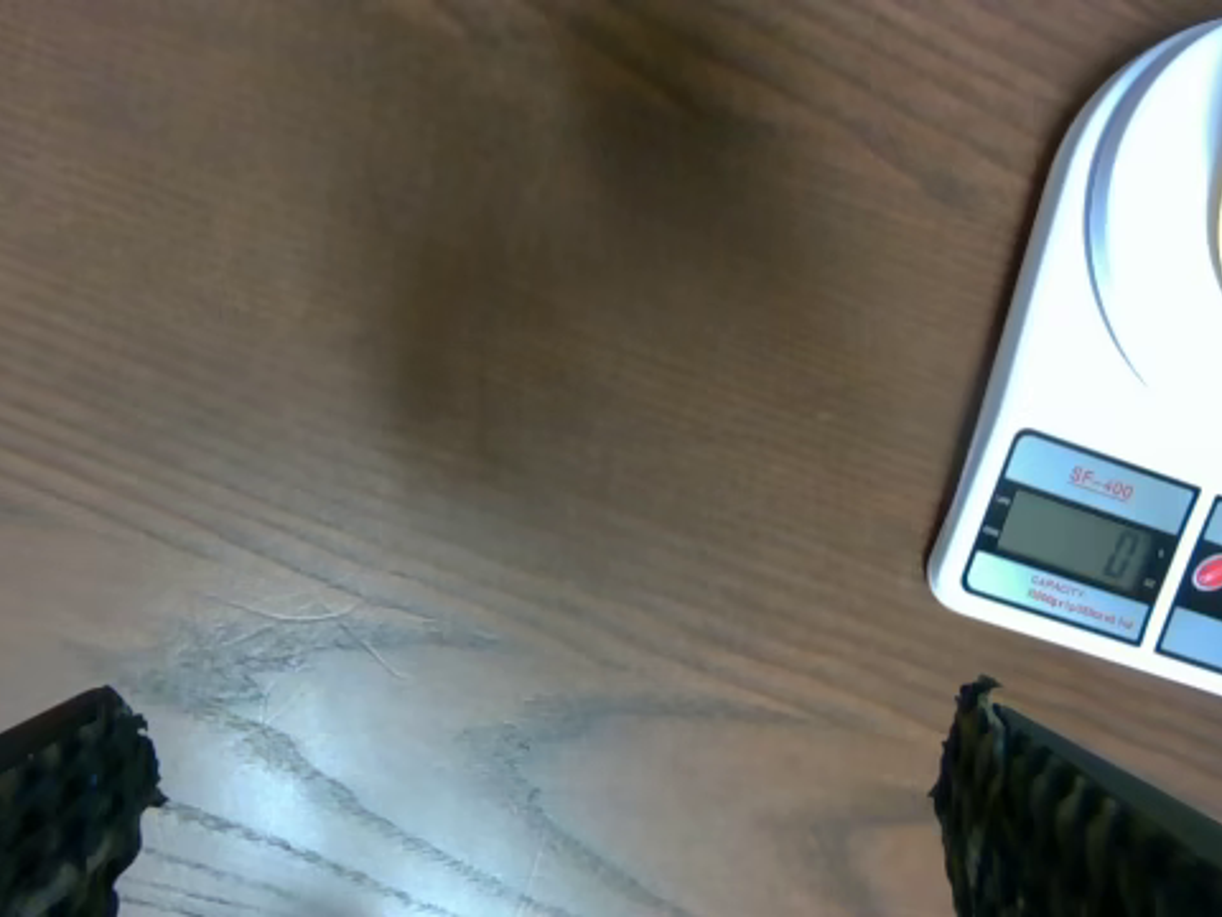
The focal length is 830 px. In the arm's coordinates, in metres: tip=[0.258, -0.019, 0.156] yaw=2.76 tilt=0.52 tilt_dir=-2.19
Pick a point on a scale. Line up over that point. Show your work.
Scale: at (1146, 538)
Spot straight below the gripper: (477, 591)
Error right in the picture ≈ 0.214 m
Error up in the picture ≈ 0.017 m
Picture right, in the arm's axes = (cos(yaw), sin(yaw)) = (cos(2.76), sin(2.76)) = (-0.928, 0.372)
Picture up, in the arm's axes = (-sin(yaw), cos(yaw)) = (-0.372, -0.928)
Move = error right × picture right + error up × picture up = 0.214 × (-0.928, 0.372) + 0.017 × (-0.372, -0.928) = (-0.205, 0.064) m
New position = tip + move = (0.258, -0.019) + (-0.205, 0.064) = (0.053, 0.045) m
Distance to move = √((-0.205)² + 0.064²) = 0.215 m
Lined up to begin with (within 0.02 m)? 0.215 ≥ 0.02, so no
